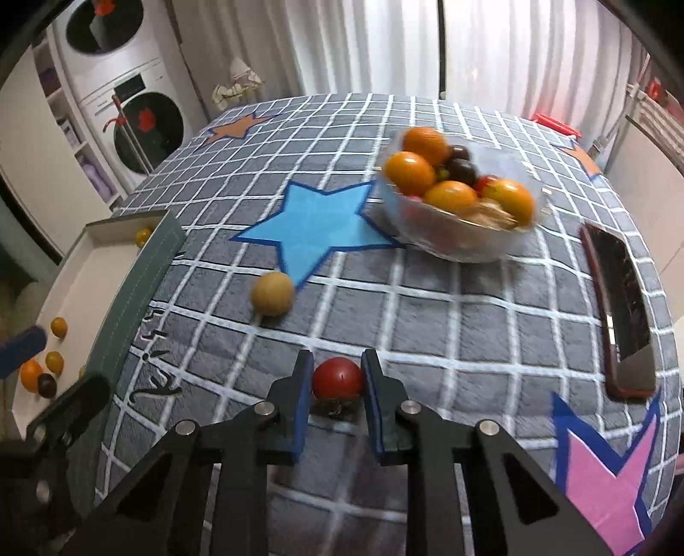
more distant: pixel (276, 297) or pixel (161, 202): Pixel (161, 202)
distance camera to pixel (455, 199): 5.3 inches
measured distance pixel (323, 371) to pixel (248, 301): 3.3 inches
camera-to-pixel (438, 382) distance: 4.8 inches
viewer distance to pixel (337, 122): 12.5 inches
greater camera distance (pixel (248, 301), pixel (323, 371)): Pixel (248, 301)
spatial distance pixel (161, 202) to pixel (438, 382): 14.0 inches
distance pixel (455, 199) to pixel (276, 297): 4.6 inches
